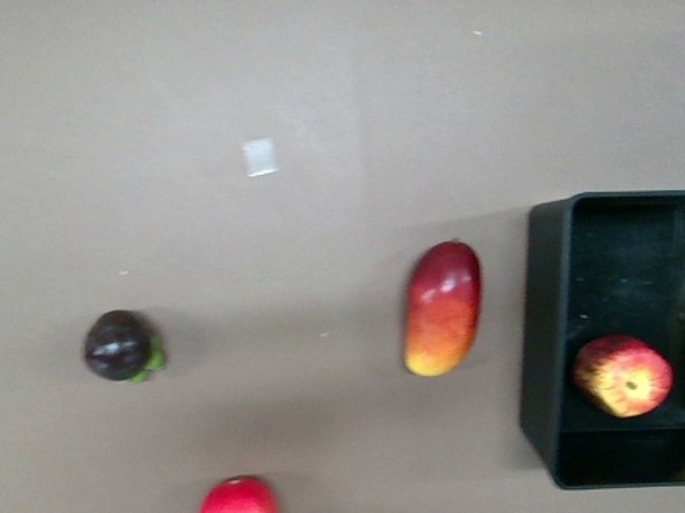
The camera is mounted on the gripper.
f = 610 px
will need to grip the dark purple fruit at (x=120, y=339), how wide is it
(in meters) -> 0.056
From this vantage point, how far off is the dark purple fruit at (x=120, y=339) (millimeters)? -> 511
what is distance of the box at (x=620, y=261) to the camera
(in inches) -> 21.8
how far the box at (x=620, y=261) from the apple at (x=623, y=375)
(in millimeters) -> 112
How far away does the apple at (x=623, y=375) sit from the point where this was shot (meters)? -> 0.511
